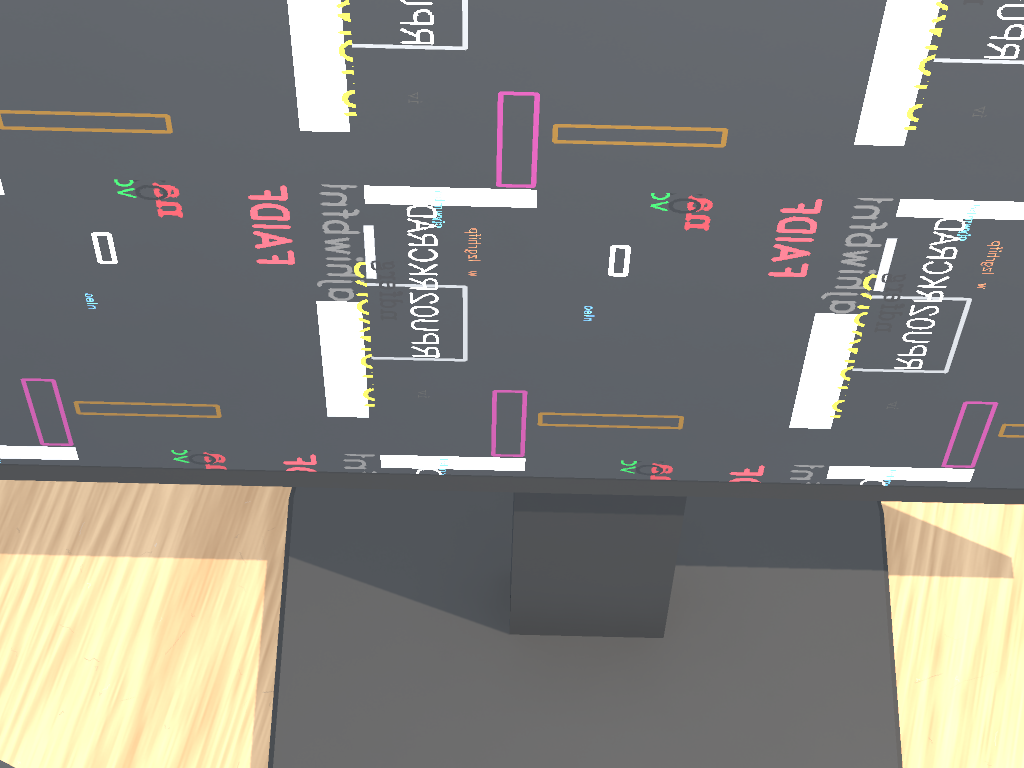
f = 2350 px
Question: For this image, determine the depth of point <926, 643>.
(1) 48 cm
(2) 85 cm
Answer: 2

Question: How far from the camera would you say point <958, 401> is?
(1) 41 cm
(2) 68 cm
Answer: 2

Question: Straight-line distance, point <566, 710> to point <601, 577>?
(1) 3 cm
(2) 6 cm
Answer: 2

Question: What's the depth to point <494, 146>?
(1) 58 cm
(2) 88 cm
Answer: 1

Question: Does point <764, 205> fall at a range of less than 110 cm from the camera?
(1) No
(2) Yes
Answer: 2

